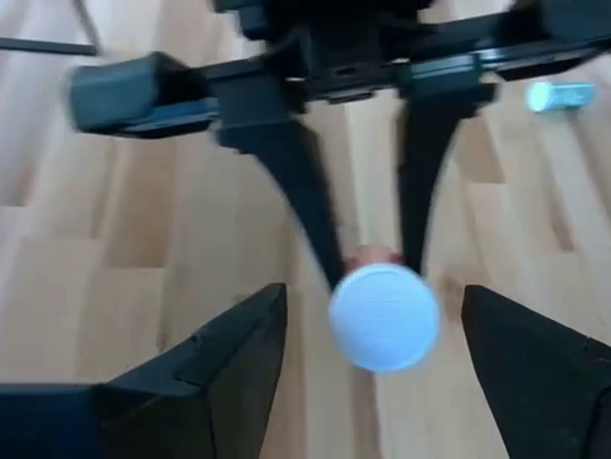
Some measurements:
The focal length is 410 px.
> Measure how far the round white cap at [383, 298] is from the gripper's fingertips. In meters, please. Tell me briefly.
Straight-line range from the fingertips to the round white cap at [383, 298]: 0.002 meters.
